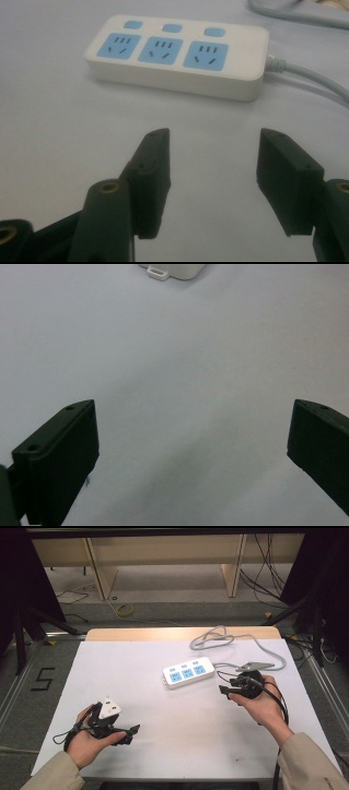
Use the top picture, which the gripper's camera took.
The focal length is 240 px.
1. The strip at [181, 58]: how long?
6.5 inches.
